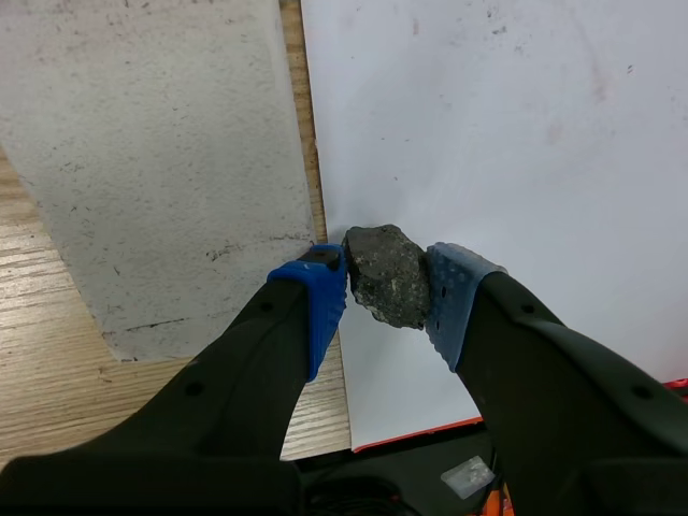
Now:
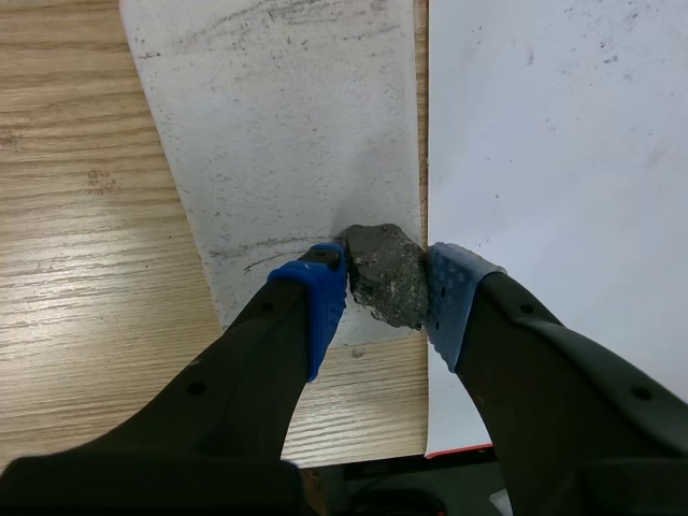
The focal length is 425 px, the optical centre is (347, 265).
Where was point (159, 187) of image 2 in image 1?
[9, 180]
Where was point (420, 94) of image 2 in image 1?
[300, 68]
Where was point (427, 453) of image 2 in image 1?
[353, 447]
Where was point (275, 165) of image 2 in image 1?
[134, 150]
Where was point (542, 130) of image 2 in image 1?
[436, 106]
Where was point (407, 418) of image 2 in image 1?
[330, 414]
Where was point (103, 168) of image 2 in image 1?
out of view
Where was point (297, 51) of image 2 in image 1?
[138, 15]
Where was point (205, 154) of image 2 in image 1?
[47, 139]
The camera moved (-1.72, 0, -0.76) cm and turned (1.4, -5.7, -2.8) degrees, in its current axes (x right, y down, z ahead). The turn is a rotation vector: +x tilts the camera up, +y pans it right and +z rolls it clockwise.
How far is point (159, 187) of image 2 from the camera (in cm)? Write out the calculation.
Same point in image 1: (9, 180)
Lens distortion: small
Without the rotation = (9, 180) rotated by (-1.4, 5.7, 2.8) degrees = (78, 182)
Shift in x = 78 - 159 = -81 px
Pixels from centre = 78 - 347 = -269 px
Depth = (focal length * move right - pixels from centre * move ahead) / shift = (425 * (-1.72) - (-269) * (-0.76)) / (-81) = (-731 - 204.44) / (-81) = -935.44 / (-81) = 11.5 cm
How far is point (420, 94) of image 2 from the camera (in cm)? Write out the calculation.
Same point in image 1: (300, 68)
Lens distortion: small
Without the rotation = (300, 68) rotated by (-1.4, 5.7, 2.8) degrees = (352, 80)
Shift in x = 352 - 420 = -68 px
Pixels from centre = 352 - 347 = 5 px
Depth = (focal length * move right - pixels from centre * move ahead) / shift = (425 * (-1.72) - 5 * (-0.76)) / (-68) = (-731 - (-3.8)) / (-68) = -727.2 / (-68) = 10.7 cm
